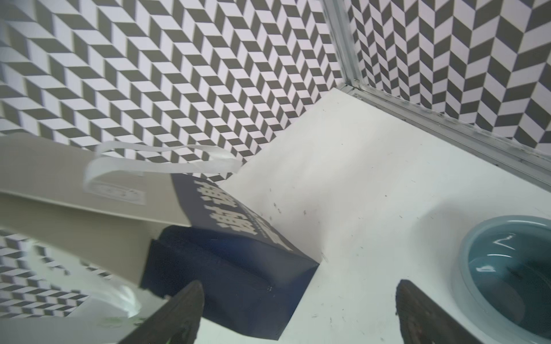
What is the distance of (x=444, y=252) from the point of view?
0.203 m

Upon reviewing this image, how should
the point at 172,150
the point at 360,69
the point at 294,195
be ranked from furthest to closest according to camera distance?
the point at 360,69 → the point at 172,150 → the point at 294,195

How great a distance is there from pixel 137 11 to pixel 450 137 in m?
0.513

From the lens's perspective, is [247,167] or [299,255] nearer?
[299,255]

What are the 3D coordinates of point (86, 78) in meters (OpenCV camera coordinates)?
(-0.329, -0.152, 0.309)

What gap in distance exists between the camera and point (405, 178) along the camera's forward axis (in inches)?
10.73

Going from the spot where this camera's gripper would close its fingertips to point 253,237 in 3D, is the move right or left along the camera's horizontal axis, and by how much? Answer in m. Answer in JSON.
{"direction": "left", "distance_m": 0.033}

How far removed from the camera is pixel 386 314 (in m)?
0.200

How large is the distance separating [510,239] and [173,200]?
0.911 ft

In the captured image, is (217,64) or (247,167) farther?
(247,167)

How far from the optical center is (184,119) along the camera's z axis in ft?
1.290

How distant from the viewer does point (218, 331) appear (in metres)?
0.281

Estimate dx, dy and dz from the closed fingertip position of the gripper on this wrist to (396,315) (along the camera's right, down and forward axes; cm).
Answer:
(10.6, 7.7, 10.0)

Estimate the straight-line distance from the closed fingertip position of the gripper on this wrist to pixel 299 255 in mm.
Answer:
137

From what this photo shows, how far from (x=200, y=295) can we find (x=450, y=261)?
231mm

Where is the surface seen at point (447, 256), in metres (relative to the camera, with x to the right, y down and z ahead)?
(0.162, 0.073, 0.200)

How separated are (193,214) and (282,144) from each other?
32.5 centimetres

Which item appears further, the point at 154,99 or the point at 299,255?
the point at 154,99

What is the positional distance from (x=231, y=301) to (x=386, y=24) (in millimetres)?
439

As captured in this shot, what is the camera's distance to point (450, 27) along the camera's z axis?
9.62 inches

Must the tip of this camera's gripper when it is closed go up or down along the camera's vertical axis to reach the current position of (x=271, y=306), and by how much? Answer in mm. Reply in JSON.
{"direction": "down", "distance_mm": 75}

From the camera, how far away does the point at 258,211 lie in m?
0.373

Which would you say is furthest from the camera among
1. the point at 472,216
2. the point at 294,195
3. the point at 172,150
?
the point at 172,150

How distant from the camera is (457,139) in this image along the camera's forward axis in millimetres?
294

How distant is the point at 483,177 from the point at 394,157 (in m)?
0.103

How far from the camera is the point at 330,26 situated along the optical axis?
40.5cm

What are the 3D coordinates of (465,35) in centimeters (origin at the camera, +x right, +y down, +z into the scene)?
(21.4, -16.7, 23.5)
